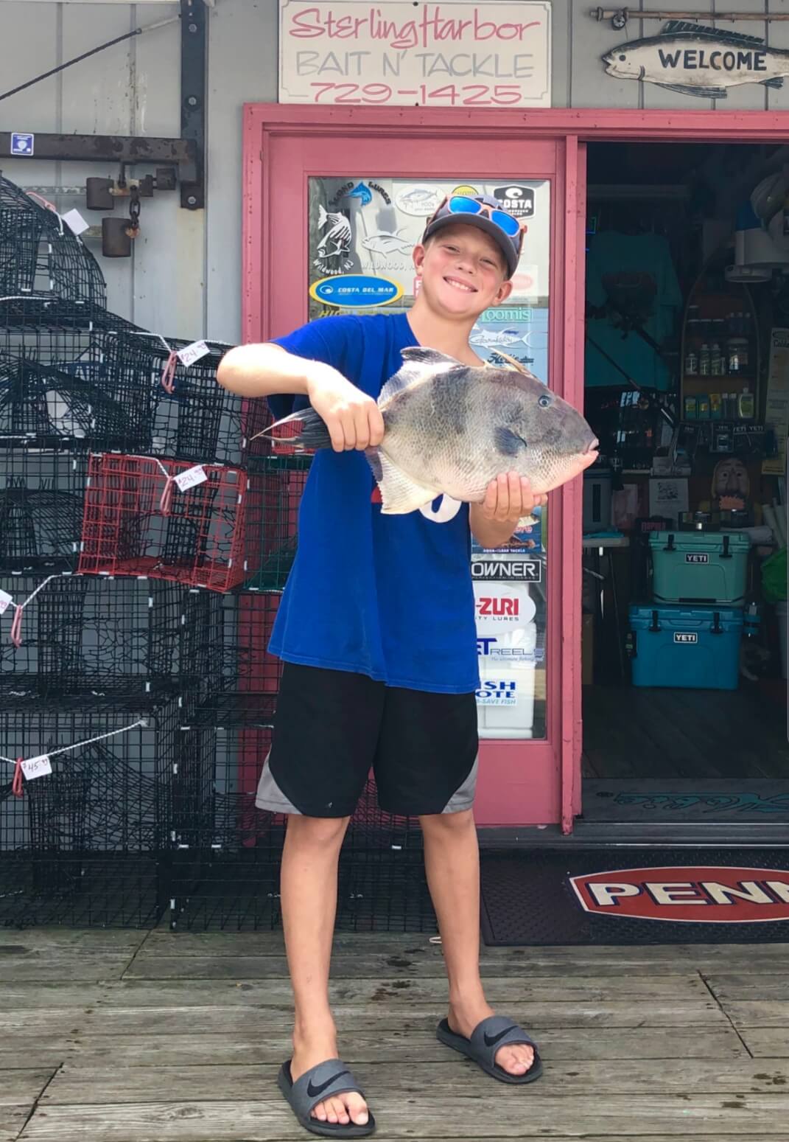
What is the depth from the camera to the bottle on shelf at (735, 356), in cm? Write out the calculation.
Edge pixels: (737, 337), (737, 374)
Real size across the line of sight ~ 26.7 cm
Apparent size = 374 - 337 = 37 px
Focal length ~ 1060 px
Distance from the camera = focal length * real size / apparent size = 1060 * 26.7 / 37 = 764.9 cm
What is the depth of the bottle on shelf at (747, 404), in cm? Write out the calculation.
Edge pixels: (745, 386), (746, 421)
Real size across the line of sight ~ 24.4 cm
Apparent size = sqrt((746 - 745)**2 + (421 - 386)**2) = 35 px
Distance from the camera = focal length * real size / apparent size = 1060 * 24.4 / 35 = 739.0 cm
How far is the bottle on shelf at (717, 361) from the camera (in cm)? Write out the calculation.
Edge pixels: (718, 342), (718, 376)
Real size across the line of sight ~ 24.6 cm
Apparent size = 376 - 342 = 34 px
Distance from the camera = focal length * real size / apparent size = 1060 * 24.6 / 34 = 766.9 cm
